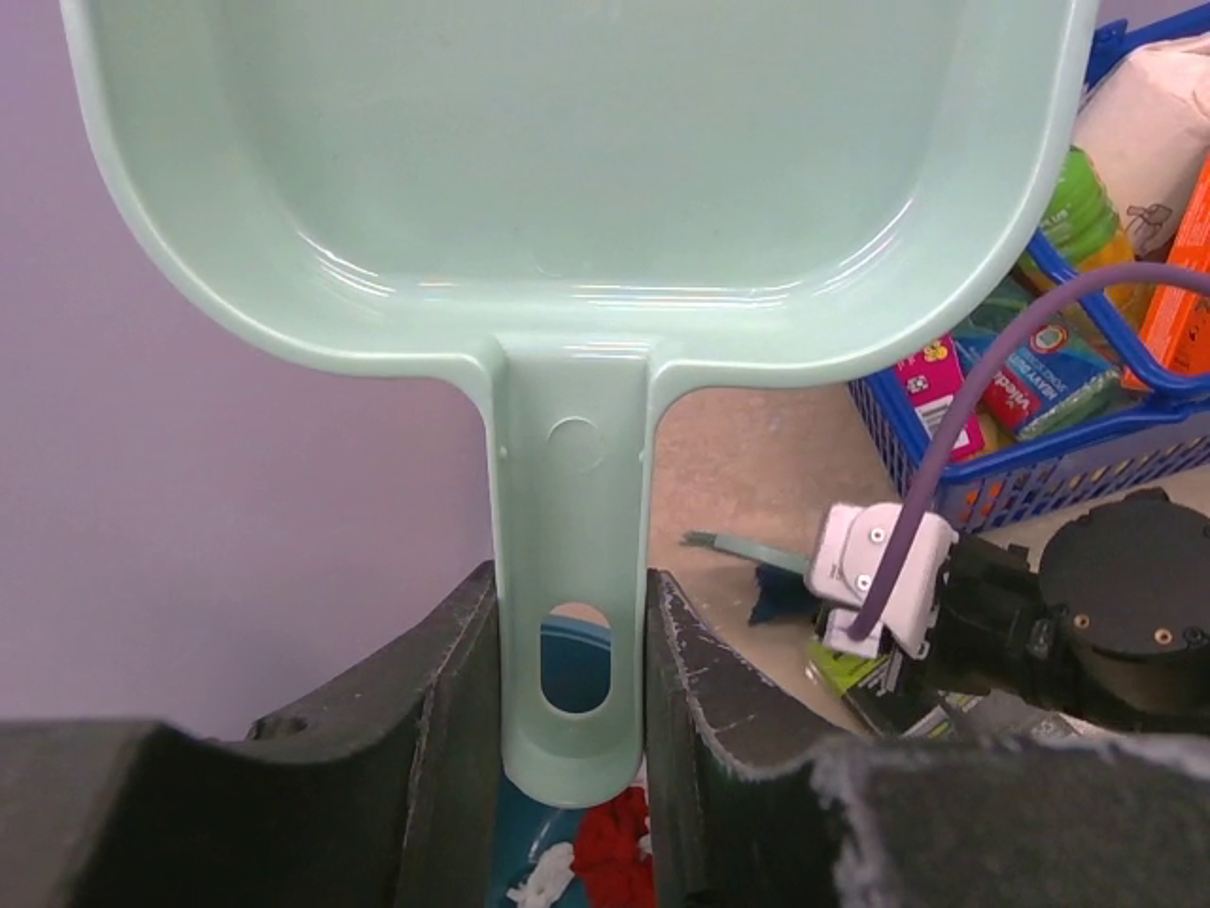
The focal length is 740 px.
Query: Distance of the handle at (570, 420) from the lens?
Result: Looks like 12.0 centimeters.
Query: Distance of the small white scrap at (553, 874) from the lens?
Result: Looks like 52.2 centimeters.
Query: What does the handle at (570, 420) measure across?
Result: I'd put it at 2.5 centimeters.
